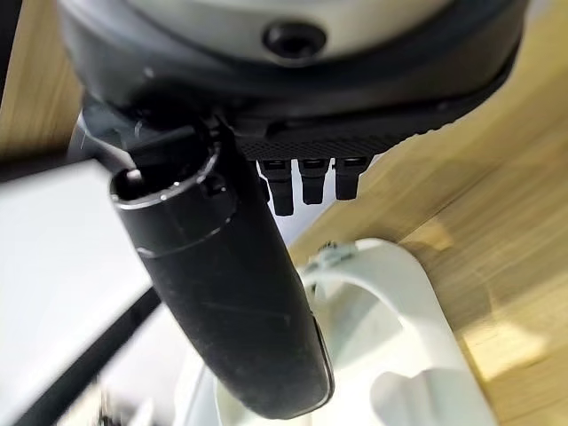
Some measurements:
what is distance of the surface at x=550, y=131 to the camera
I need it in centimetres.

Estimated at 18.4cm.

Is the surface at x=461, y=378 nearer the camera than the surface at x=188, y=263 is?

no

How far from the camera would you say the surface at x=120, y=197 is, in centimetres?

Close to 5.9cm.

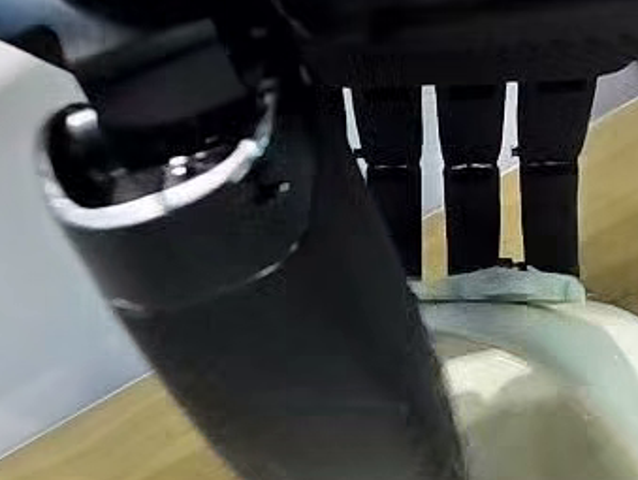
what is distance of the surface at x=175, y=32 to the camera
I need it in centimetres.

Estimated at 5.5cm.

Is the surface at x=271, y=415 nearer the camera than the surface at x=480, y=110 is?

yes

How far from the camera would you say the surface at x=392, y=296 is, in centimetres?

Close to 6.8cm.

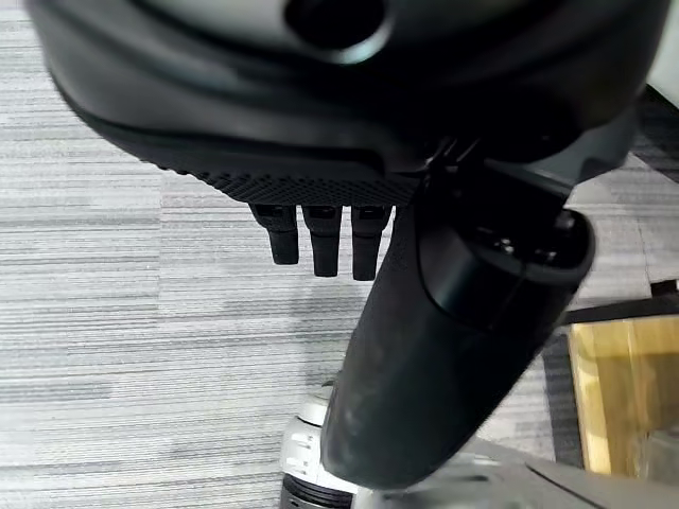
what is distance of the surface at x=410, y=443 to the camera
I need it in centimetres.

Estimated at 7.4cm.

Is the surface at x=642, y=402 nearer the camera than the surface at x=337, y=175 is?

no

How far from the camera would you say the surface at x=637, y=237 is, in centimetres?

Close to 63.8cm.

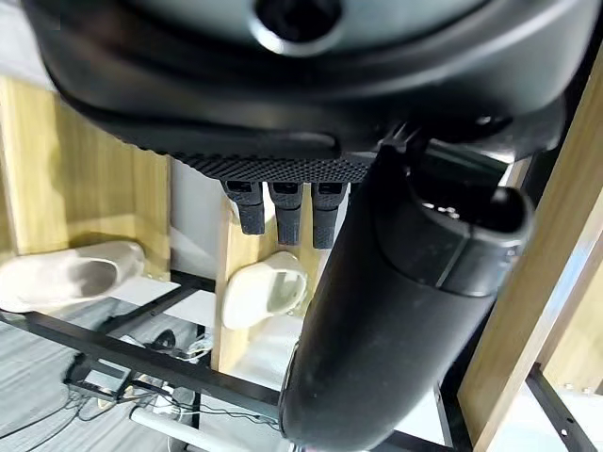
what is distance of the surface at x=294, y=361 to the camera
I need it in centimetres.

Estimated at 9.2cm.

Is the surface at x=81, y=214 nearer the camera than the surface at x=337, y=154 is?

no

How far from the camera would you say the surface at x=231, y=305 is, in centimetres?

Close to 39.6cm.

